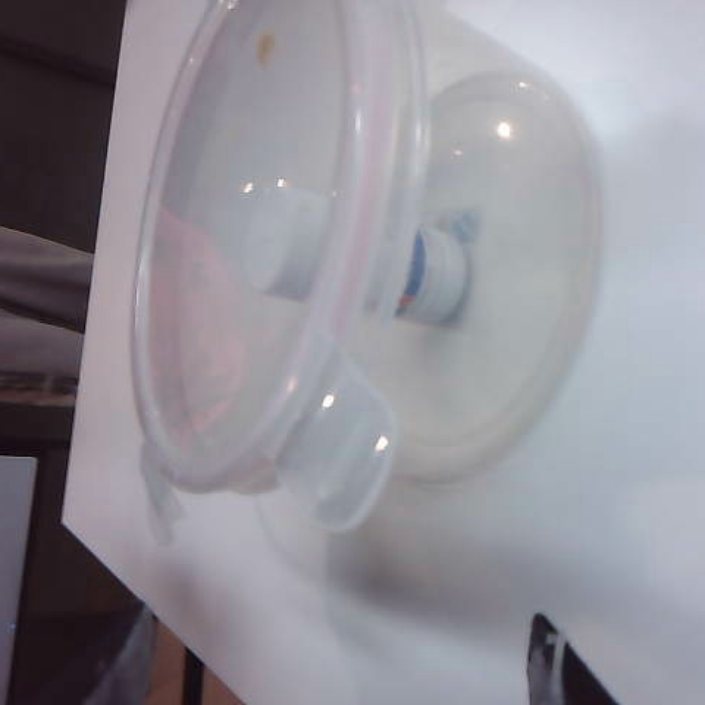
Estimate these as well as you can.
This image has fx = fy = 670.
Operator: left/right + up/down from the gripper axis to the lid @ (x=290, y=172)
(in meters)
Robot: Left by 0.027 m and up by 0.023 m
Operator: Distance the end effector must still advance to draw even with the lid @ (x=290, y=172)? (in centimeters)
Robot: 13.4 cm
